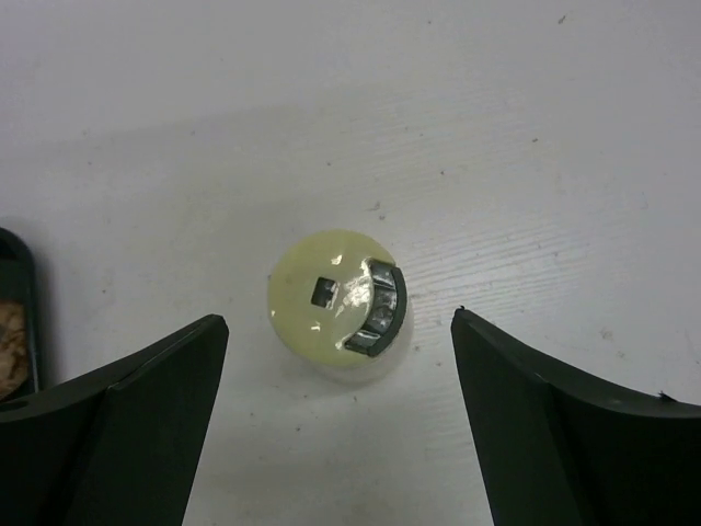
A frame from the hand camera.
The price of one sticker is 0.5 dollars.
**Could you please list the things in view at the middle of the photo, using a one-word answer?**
Dome

**Where along the depth axis is the point at x=468, y=89, counting from the camera? Roughly is fine.**
274 millimeters.

**Next: the point at x=45, y=442 or the point at x=329, y=298, which is closer to the camera?**
The point at x=45, y=442.

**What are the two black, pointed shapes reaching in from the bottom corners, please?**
They are the fingers of a gripper.

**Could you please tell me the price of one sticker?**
One sticker costs 0.5 dollars.

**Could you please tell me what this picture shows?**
A shiny, rounded, pale yellow object with dark markings sits on a scuffed white surface between two black gripper fingers, with part of a dark container at the left edge.

**How far is the point at x=508, y=444 from where the picture was taken? Roughly is fine.**
97 millimeters.

**Say the depth of the point at x=12, y=395. Roughly is fine.**
246 millimeters.

